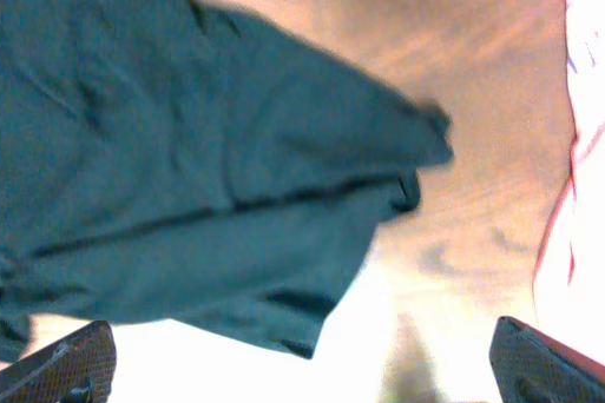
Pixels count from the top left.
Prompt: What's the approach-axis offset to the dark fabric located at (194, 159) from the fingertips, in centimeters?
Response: 33.0 centimeters in the pointing direction.

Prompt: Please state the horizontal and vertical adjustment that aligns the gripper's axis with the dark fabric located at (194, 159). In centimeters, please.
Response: Shift 11.7 centimeters left and 5.2 centimeters down.

